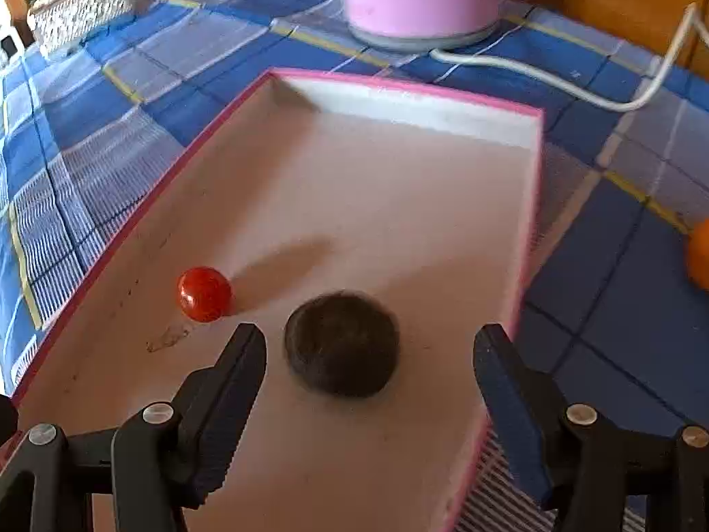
### After a 180-degree roll of the camera about its lens axis, is the dark round fruit at 343,352 pictured to the right or left of the red tomato at 205,293?
A: left
B: right
A: left

### Someone sees this photo reflected in a mirror. Which half, left or right, should they look at to find the red tomato at 205,293?
A: right
B: left
A: right

